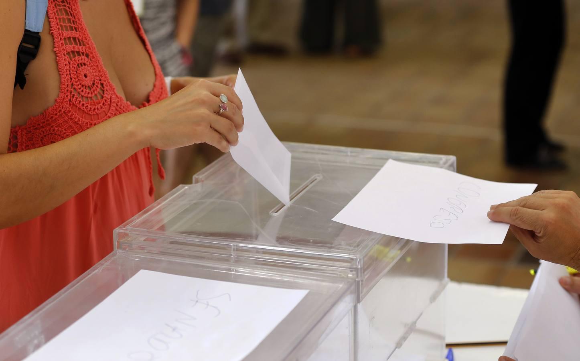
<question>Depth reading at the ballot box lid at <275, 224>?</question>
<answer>1.49m</answer>
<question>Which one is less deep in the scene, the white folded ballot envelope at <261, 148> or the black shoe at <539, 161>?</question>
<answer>the white folded ballot envelope</answer>
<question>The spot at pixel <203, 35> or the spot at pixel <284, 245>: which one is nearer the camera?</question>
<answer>the spot at pixel <284, 245></answer>
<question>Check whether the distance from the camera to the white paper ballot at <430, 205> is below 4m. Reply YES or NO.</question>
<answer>YES</answer>
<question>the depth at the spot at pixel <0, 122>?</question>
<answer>1.38m</answer>
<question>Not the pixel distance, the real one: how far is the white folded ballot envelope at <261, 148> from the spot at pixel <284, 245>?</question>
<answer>0.22m</answer>
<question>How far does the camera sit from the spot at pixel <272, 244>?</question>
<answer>1.42m</answer>
